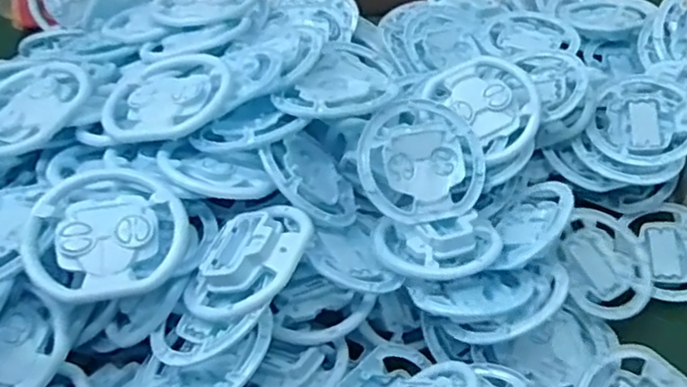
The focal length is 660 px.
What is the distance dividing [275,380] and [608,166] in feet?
1.122

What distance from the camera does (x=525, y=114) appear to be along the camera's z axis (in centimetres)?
55.1

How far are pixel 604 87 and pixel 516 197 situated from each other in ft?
0.484

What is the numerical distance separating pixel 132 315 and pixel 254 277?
12.4 cm

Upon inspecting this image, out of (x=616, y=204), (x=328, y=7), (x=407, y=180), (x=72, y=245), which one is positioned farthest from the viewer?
(x=328, y=7)

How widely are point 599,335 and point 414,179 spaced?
211 millimetres

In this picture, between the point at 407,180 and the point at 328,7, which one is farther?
the point at 328,7

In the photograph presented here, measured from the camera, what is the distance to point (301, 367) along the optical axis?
0.499 metres

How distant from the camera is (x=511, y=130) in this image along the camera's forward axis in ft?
1.815

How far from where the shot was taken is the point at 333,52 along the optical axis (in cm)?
62.7

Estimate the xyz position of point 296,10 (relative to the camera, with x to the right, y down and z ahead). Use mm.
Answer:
(-43, -184, 686)

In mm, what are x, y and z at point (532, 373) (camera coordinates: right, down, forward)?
(154, 146, 512)

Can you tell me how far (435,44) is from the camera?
0.679 m

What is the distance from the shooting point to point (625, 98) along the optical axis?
23.64 inches

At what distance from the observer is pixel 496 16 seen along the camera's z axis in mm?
729

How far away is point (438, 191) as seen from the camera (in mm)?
525

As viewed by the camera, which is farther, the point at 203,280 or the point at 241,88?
the point at 241,88

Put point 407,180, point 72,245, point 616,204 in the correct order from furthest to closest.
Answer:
point 616,204, point 407,180, point 72,245

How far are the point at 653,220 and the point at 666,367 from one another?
17.0 cm

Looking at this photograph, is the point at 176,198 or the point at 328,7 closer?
the point at 176,198

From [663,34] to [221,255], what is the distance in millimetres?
507

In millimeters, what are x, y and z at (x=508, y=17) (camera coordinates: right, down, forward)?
(187, -197, 729)

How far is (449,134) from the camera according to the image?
53.4cm
